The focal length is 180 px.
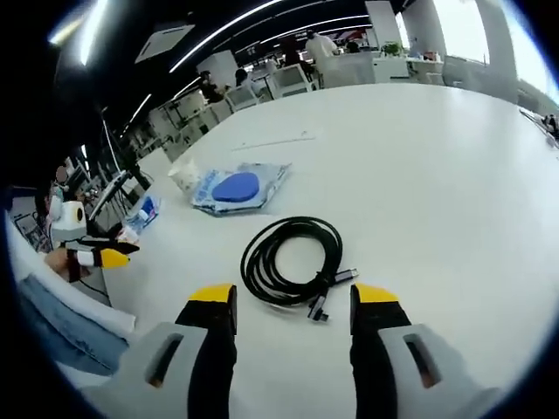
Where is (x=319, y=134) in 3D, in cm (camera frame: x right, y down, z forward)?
(7.2, -16.6, 41.5)

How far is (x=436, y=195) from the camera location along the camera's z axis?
19.1 cm

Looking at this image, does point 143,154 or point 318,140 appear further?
point 143,154

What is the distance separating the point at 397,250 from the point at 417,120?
364 millimetres

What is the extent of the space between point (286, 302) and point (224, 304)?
0.101m

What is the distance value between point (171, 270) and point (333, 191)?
29.9cm

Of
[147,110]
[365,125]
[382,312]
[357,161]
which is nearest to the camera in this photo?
[382,312]

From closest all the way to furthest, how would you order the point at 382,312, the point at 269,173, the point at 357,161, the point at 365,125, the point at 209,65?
the point at 382,312, the point at 357,161, the point at 269,173, the point at 365,125, the point at 209,65

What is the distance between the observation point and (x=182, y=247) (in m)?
0.289

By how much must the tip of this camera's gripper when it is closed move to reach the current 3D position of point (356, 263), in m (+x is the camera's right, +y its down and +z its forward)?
(0.060, 0.006, 0.049)

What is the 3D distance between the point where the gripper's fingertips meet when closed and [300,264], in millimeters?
72

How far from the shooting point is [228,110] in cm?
326.7

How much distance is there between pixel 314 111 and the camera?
560 mm

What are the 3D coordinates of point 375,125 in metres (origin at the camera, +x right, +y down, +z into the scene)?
(0.203, -0.186, 0.373)

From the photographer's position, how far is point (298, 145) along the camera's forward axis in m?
0.408

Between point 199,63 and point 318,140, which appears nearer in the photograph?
point 318,140

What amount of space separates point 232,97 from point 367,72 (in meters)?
2.342

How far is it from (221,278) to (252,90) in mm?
3059

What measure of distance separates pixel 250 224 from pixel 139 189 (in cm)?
224.0

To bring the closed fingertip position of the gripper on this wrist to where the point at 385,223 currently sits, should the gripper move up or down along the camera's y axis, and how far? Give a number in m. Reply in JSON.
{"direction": "up", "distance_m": 0.032}

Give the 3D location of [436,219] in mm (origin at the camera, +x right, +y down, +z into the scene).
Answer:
(178, 19, 170)

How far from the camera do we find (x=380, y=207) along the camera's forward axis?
215 millimetres

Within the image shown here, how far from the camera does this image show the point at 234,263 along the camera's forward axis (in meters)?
0.230

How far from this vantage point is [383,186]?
0.238 m

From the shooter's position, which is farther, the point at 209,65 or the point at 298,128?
the point at 209,65

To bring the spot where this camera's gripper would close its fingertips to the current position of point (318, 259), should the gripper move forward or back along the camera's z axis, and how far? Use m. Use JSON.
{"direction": "forward", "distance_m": 0.069}

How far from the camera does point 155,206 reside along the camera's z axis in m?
0.452
